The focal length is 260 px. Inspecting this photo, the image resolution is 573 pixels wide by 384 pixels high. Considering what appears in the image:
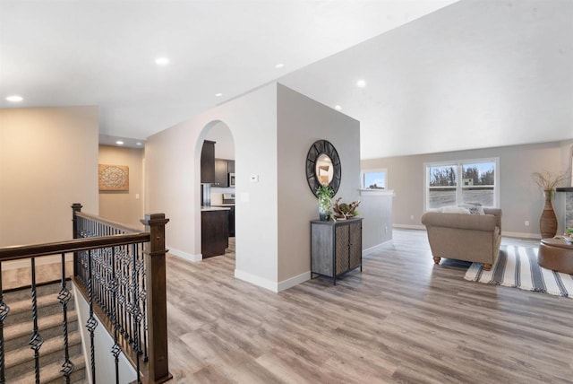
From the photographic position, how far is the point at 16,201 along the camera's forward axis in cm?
348

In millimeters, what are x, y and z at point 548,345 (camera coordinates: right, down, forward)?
(2065, 1210, 2020)

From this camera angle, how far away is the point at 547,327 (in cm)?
228

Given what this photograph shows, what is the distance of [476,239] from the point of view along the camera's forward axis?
3.90 meters

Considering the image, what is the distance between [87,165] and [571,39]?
22.5 feet

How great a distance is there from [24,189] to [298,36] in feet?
13.6

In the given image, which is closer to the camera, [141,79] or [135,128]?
[141,79]

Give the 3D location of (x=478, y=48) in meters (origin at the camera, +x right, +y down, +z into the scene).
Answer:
(2.68, -1.99, 3.57)

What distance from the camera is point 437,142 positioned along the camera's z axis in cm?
700

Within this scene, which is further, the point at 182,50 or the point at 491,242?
the point at 491,242

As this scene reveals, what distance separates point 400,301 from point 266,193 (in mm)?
2000

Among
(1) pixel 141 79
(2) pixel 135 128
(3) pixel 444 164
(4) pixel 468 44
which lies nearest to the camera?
(1) pixel 141 79

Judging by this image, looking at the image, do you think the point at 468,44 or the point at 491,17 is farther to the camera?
the point at 468,44

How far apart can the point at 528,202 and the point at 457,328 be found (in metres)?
6.50

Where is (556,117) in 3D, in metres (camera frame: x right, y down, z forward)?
(5.47, -1.52, 5.20)

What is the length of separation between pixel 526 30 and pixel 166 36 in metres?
4.14

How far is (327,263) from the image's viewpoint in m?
3.42

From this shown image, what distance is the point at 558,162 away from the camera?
6.30m

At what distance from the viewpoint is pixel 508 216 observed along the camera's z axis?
688 centimetres

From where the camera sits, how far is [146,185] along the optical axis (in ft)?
19.0

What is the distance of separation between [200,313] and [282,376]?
120cm

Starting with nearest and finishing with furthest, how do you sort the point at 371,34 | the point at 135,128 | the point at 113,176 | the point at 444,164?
the point at 371,34 → the point at 135,128 → the point at 113,176 → the point at 444,164

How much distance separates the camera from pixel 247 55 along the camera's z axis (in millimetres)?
2557
